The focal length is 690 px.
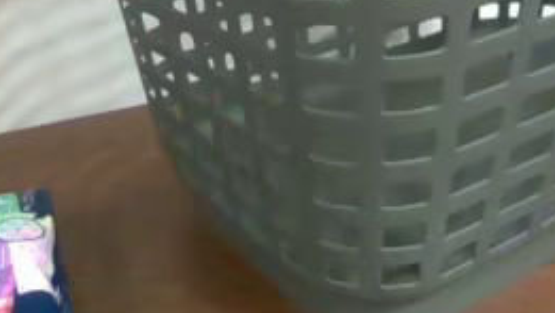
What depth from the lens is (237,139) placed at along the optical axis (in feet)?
1.075

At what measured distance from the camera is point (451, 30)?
246mm

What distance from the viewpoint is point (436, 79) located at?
265mm

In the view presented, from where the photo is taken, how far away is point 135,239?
0.439m

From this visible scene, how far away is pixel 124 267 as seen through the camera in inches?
16.29

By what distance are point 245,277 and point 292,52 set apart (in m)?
0.183

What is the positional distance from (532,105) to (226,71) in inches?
5.13

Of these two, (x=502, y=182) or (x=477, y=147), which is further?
(x=502, y=182)

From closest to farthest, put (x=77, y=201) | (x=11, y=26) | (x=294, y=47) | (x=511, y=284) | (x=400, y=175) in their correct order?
(x=294, y=47) → (x=400, y=175) → (x=511, y=284) → (x=77, y=201) → (x=11, y=26)

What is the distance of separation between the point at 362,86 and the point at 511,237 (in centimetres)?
14.6

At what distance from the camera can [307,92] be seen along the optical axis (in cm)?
27.4

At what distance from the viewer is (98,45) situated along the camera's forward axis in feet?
1.942

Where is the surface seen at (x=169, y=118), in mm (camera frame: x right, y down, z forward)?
(-63, -22, 392)

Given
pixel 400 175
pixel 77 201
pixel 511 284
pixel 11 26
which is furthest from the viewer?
pixel 11 26

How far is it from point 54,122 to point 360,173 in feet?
1.336

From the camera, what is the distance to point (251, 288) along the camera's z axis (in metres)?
0.391

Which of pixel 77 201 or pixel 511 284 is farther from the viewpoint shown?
pixel 77 201

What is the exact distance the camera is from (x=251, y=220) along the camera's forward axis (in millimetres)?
358

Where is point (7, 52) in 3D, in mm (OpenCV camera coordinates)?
(-230, -89, 569)

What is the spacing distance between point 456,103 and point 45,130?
426 millimetres

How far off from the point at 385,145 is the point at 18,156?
0.378 metres

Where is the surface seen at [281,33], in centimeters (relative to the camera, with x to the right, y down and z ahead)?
(0.1, -4.5, 25.5)
